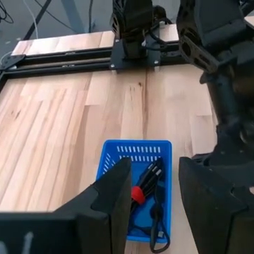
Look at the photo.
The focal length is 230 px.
How far is the blue basket located at [138, 152] from where the picture was taken?
(A) 0.399 m
(B) 0.191 m
A
Is the gripper's aim off the blue basket located at [138, 152] by no more than 0.05 m?
(A) No
(B) Yes
A
